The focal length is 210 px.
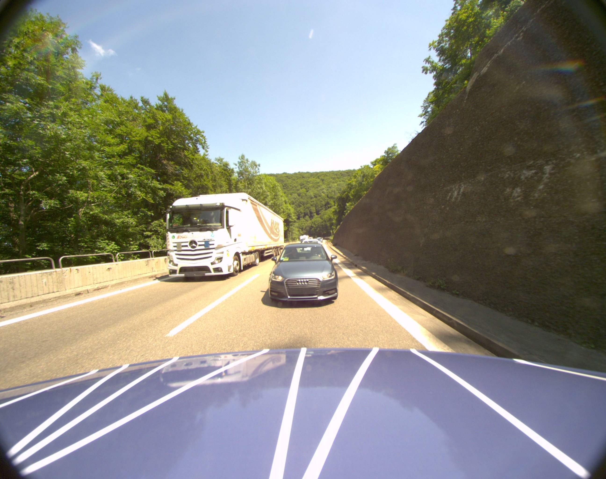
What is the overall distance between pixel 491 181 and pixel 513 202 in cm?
88

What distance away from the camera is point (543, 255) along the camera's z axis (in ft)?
10.2

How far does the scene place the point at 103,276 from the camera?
8.20 meters

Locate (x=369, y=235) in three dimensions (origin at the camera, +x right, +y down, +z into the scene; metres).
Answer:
(4.04, -0.42, 13.21)

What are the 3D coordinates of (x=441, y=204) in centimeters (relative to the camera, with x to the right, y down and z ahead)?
(390, -107, 605)

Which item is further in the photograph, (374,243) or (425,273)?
(374,243)

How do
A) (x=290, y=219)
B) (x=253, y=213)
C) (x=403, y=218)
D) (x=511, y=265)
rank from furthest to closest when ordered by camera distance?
(x=290, y=219) > (x=253, y=213) > (x=403, y=218) > (x=511, y=265)

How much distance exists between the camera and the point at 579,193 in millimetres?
2894

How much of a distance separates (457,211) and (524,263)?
2257mm

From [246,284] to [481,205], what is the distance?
7555 mm

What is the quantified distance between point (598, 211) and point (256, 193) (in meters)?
41.4

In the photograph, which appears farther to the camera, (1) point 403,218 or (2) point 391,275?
(1) point 403,218

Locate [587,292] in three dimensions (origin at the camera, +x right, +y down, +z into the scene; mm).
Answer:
(3393, 606, 2545)

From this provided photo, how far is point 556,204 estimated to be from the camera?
3.18 metres

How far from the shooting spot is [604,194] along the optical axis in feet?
8.61

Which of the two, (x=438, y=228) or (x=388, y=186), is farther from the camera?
(x=388, y=186)

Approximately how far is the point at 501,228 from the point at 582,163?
1307 millimetres

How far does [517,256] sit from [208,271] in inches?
348

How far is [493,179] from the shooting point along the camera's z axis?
4496 millimetres

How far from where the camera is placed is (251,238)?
11.9 metres

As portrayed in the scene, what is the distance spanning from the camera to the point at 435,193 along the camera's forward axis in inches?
256

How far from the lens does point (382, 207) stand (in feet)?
38.4

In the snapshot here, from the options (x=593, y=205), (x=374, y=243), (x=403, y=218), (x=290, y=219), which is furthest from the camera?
(x=290, y=219)
